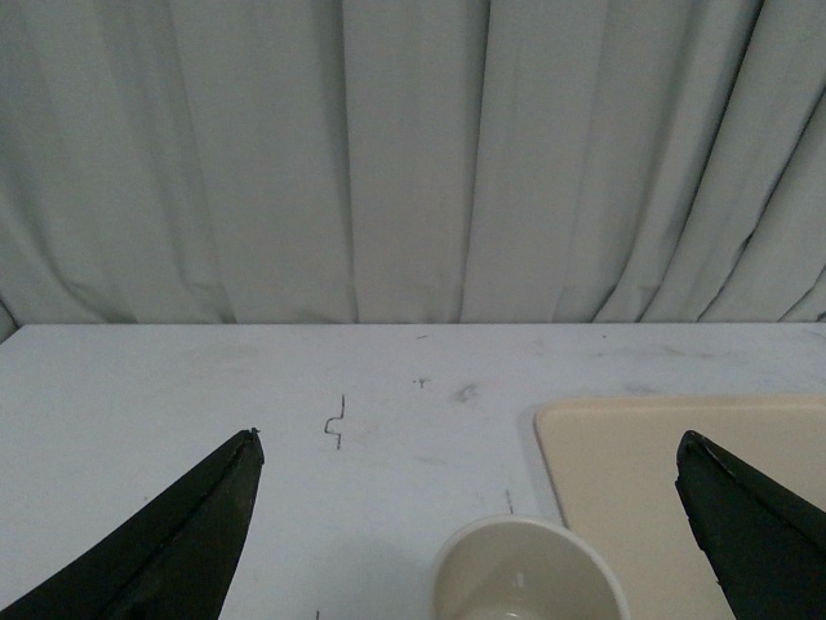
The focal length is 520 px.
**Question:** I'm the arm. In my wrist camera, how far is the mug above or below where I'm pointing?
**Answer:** down by 20.8 centimetres

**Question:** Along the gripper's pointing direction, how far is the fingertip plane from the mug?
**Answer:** approximately 10.9 centimetres

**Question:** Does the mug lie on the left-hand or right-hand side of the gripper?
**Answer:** right

